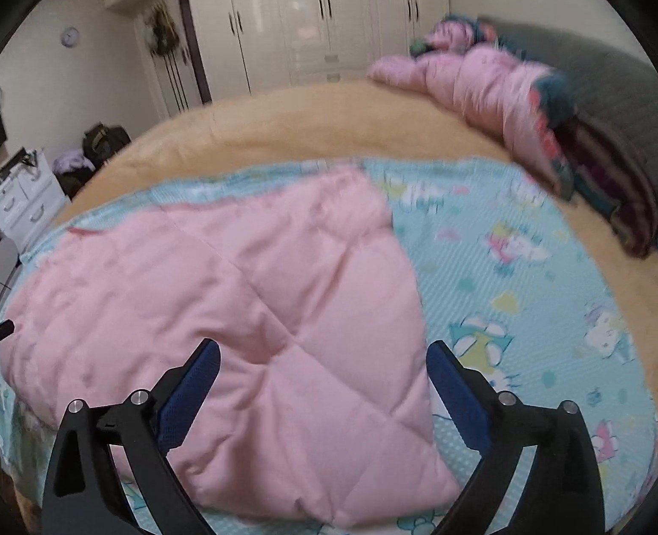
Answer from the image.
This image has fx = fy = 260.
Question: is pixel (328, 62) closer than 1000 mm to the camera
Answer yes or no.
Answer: No.

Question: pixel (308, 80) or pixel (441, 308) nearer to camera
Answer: pixel (441, 308)

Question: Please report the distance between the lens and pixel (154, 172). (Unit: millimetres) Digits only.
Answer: 593

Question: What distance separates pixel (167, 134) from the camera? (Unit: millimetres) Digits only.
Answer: 954

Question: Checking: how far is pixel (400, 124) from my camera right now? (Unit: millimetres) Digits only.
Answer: 655

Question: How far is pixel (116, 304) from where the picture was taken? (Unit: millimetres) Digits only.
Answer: 147

